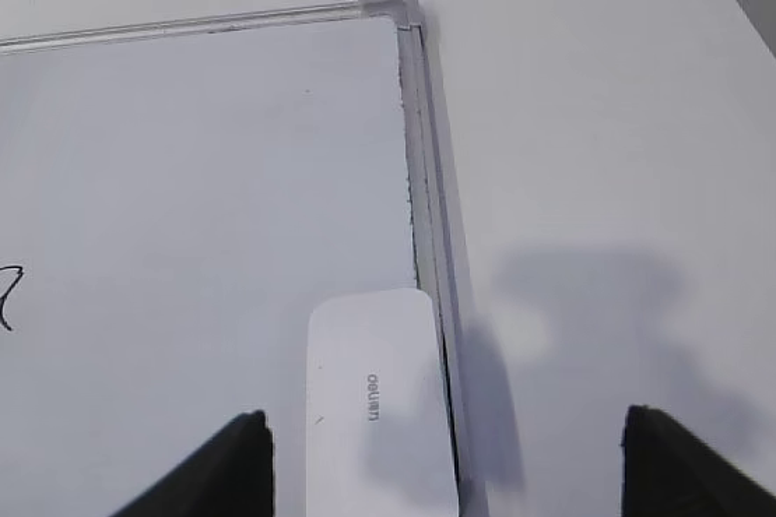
The gripper's remaining advance to be level with the blackboard seen at <209, 166> is 34.8 cm.
Right now, the eraser seen at <381, 428> is 17.5 cm from the gripper tips.
The lateral offset of the blackboard seen at <209, 166> from the gripper fingertips is 14.5 cm to the left.
